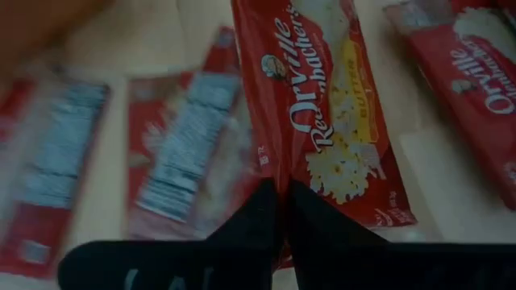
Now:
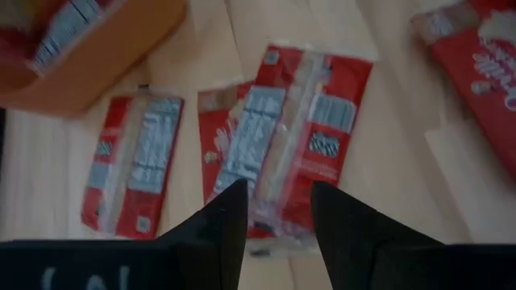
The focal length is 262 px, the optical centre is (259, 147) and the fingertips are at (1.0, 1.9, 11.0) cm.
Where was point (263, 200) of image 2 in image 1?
[202, 219]
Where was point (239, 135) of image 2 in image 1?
[177, 132]
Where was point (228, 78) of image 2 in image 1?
[170, 64]
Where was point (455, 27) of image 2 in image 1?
[432, 19]
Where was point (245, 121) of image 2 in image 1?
[185, 114]
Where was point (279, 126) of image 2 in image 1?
[229, 121]
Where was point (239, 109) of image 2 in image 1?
[179, 101]
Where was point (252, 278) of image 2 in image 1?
out of view
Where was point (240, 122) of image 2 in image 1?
[179, 115]
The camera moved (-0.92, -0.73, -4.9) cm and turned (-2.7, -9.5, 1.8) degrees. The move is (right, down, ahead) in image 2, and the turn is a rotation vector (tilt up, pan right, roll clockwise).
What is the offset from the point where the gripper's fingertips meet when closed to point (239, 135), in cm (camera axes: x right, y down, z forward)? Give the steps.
Match in image 1: (177, 132)
Lens distortion: small
Without the rotation = (177, 132) rotated by (2.7, 9.5, -1.8) degrees = (222, 122)
Shift in x = 222 − 239 = -17 px
Pixels from centre = 222 − 259 = -37 px
Depth = (focal length × move right − pixels from centre × move ahead) ÷ shift = (262 × (-0.92) − (-37) × (-4.9)) ÷ (-17) = (-241.04 − 181.3) ÷ (-17) = -422.34 ÷ (-17) = 24.8 cm
Right of the camera = (x − centre x) × depth ÷ focal length = (239 − 259) × 24.8 ÷ 262 = -1.9 cm
Down from the camera = (y − centre y) × depth ÷ focal length = (135 − 147) × 24.8 ÷ 262 = -1.1 cm
Offset = (right, down, depth) − fingertips = (-1.9, -1.1, 24.8) − (1.0, 1.9, 11.0) = (-2.9, -3.0, 13.8) cm
Would the fingertips close on that exact spot? no
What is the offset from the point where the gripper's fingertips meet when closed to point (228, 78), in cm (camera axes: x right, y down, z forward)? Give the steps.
Match in image 1: (170, 64)
Lens distortion: small
Without the rotation = (170, 64) rotated by (2.7, 9.5, -1.8) degrees = (213, 56)
Shift in y = 56 − 78 = -22 px
Pixels from centre = 56 − 147 = -91 px
Depth = (focal length × move down − pixels from centre × move ahead) ÷ shift = (262 × (-0.73) − (-91) × (-4.9)) ÷ (-22) = (-191.26 − 445.9) ÷ (-22) = -637.16 ÷ (-22) = 29.0 cm
Right of the camera = (x − centre x) × depth ÷ focal length = (228 − 259) × 29.0 ÷ 262 = -3.4 cm
Down from the camera = (y − centre y) × depth ÷ focal length = (78 − 147) × 29.0 ÷ 262 = -7.6 cm
Offset = (right, down, depth) − fingertips = (-3.4, -7.6, 29.0) − (1.0, 1.9, 11.0) = (-4.4, -9.5, 18.0) cm
Would the fingertips close on that exact spot? no
